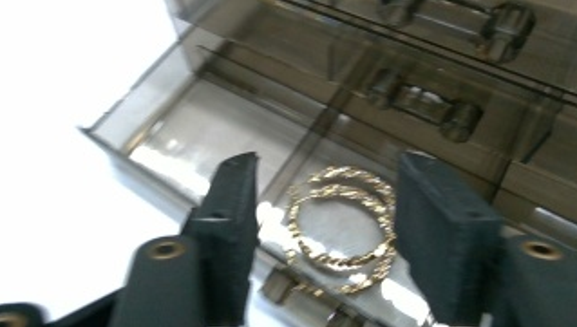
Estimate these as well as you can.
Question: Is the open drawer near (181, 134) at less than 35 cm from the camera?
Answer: Yep

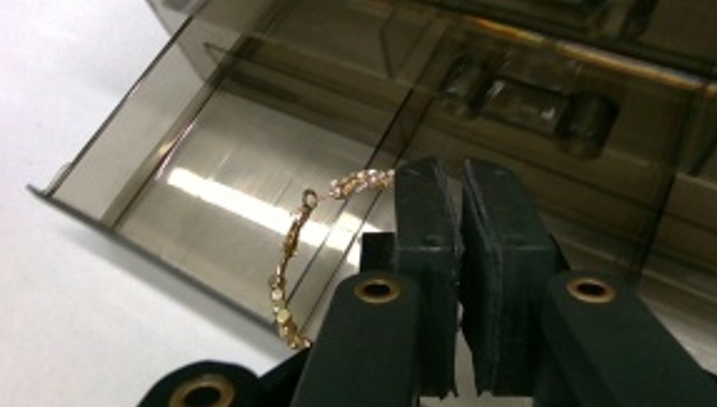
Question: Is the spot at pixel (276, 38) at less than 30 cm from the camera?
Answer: Yep

